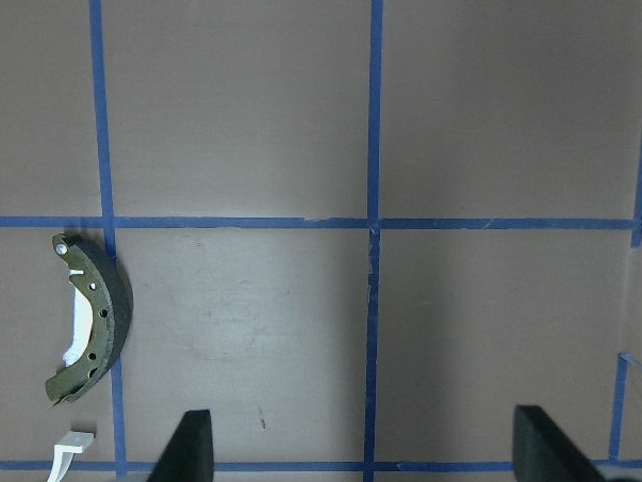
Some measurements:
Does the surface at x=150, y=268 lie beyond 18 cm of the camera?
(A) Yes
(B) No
A
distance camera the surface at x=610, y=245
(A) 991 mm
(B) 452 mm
B
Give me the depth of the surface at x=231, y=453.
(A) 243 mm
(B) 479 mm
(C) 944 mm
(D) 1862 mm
B
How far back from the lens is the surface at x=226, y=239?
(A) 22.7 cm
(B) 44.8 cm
B
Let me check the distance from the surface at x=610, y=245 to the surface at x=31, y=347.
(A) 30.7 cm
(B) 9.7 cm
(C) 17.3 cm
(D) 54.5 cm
D
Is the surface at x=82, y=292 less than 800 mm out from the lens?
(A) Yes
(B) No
A
